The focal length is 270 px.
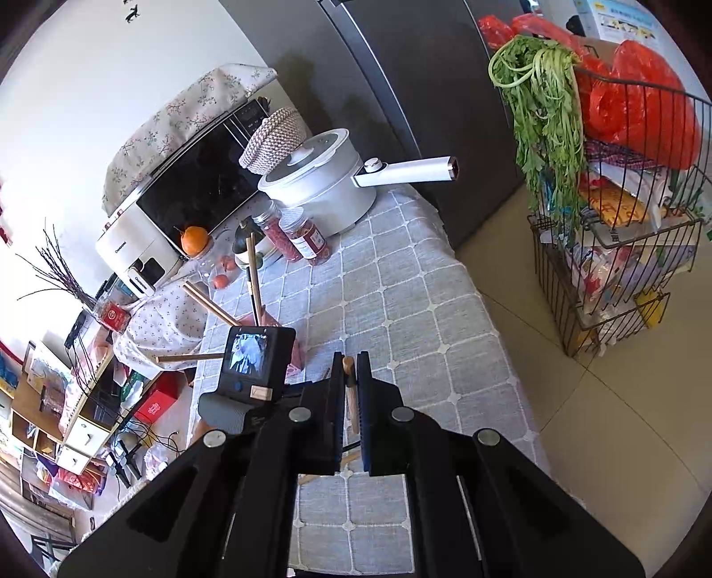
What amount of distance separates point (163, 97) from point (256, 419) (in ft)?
3.606

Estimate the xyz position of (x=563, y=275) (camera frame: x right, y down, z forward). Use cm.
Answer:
(39.2, -3.4, 39.3)

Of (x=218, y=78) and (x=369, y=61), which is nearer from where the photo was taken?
(x=369, y=61)

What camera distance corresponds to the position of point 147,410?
0.977 metres

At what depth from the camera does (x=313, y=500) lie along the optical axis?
0.276 metres

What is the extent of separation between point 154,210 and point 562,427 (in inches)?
45.75

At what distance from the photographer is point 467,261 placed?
793 mm

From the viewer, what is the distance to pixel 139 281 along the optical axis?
0.665 metres

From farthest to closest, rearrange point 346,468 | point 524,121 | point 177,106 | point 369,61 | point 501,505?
point 177,106 → point 369,61 → point 346,468 → point 524,121 → point 501,505

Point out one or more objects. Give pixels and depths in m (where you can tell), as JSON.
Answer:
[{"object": "orange", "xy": [194, 235], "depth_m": 0.619}, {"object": "white pot", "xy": [321, 182], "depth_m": 0.502}, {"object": "white oven", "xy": [192, 187], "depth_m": 0.635}, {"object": "wire rack", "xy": [623, 248]}]

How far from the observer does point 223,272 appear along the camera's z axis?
0.737 metres

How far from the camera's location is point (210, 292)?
2.524 feet

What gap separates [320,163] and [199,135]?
16.35 inches

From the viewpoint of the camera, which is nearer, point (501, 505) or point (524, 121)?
point (501, 505)

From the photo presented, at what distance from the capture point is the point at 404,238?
49.9 centimetres

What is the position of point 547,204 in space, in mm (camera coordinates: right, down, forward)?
(331, -152, 356)

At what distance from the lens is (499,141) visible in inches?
26.58

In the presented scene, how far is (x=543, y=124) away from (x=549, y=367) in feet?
1.756
